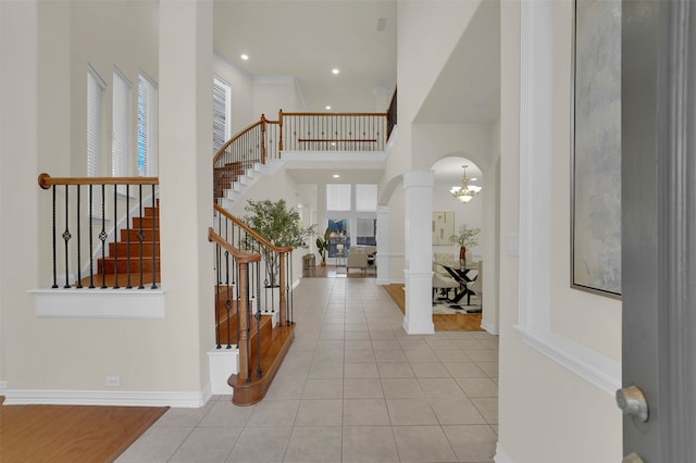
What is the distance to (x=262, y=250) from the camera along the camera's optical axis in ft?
17.1

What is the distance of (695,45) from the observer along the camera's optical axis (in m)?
0.46

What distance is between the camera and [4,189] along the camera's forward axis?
101 inches

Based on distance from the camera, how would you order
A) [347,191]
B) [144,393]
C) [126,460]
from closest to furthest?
[126,460], [144,393], [347,191]

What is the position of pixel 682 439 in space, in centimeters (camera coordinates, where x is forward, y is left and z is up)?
(48, -50, -31)

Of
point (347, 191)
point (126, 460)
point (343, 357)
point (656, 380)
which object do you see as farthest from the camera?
point (347, 191)

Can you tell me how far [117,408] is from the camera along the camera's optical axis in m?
2.50

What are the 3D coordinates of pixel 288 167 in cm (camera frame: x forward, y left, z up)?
(763, 140, 151)

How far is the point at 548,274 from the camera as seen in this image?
5.09 feet

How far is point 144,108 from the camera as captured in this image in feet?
17.8

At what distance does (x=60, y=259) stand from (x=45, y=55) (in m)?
1.69

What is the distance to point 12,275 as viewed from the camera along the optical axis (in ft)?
8.44

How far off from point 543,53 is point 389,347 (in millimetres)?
3326

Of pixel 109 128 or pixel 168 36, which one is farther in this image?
pixel 109 128

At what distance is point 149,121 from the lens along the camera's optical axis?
18.1 ft

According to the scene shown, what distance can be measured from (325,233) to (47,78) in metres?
11.4

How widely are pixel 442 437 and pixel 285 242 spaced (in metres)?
3.54

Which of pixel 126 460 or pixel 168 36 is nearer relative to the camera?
pixel 126 460

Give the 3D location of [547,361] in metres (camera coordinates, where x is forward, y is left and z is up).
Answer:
(1.51, -0.93, -0.61)

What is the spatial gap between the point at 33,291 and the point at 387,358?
10.6ft

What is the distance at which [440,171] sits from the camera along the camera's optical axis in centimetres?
798

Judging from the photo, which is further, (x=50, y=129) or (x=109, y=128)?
(x=109, y=128)

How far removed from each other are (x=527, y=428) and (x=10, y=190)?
3.97 m
